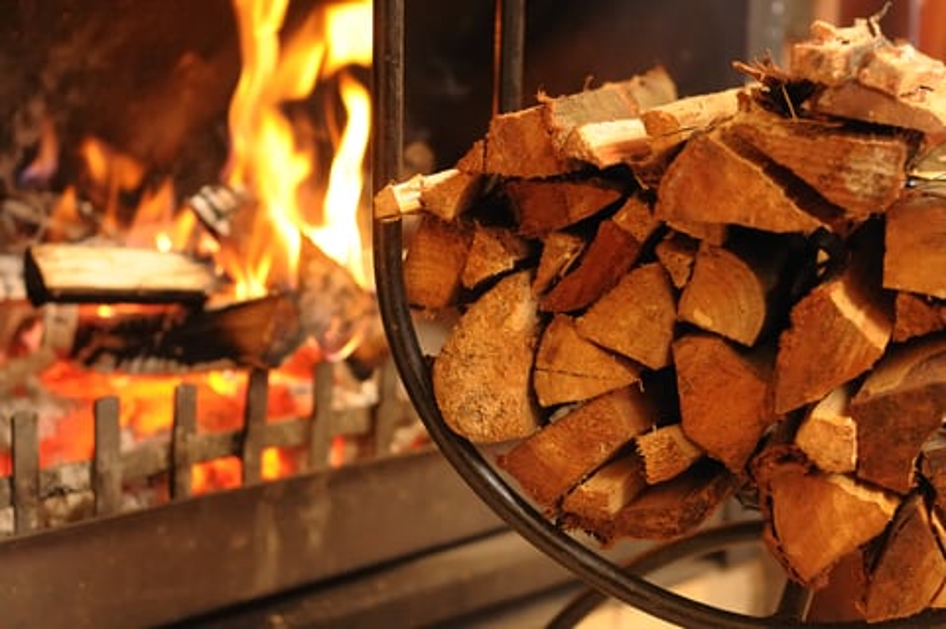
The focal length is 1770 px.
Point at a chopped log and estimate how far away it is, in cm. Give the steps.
Pixel: (113, 275)
Endpoints: (24, 271), (215, 280)
Size in the image = √((215 - 24)² + (280 - 271)²) = 191 px
Real size ≈ 24.0 cm
Depth = focal length × real size / size in the image = 1770 × 24.0 / 191 = 222.4 cm
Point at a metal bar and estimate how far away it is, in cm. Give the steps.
Pixel: (26, 472)
Endpoints: (26, 413), (26, 531)
Size in the image = 531 - 413 = 118 px
Real size ≈ 13.9 cm
Depth = focal length × real size / size in the image = 1770 × 13.9 / 118 = 208.5 cm
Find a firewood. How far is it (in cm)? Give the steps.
Pixel: (558, 123)
Endpoints: (462, 168), (669, 77)
Size in the image = √((669 - 462)² + (168 - 77)²) = 226 px
Real size ≈ 20.5 cm
Depth = focal length × real size / size in the image = 1770 × 20.5 / 226 = 160.6 cm
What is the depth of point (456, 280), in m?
1.678
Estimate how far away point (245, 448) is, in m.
2.257
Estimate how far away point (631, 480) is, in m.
1.660
